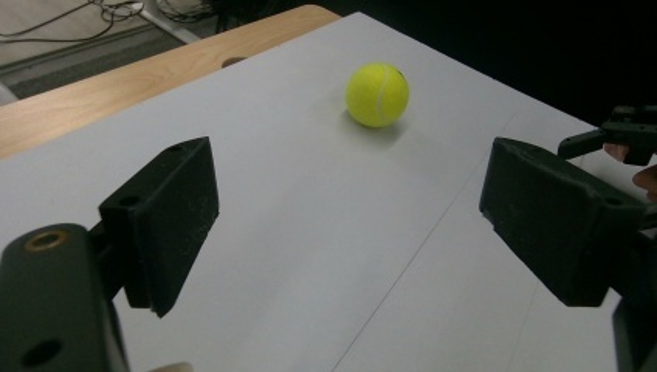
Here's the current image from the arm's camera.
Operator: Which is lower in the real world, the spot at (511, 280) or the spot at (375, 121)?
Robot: spot at (511, 280)
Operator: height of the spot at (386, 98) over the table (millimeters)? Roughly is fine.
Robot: 48
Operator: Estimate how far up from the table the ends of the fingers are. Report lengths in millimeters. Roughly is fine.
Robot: 153
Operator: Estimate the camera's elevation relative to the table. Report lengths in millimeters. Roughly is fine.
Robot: 230
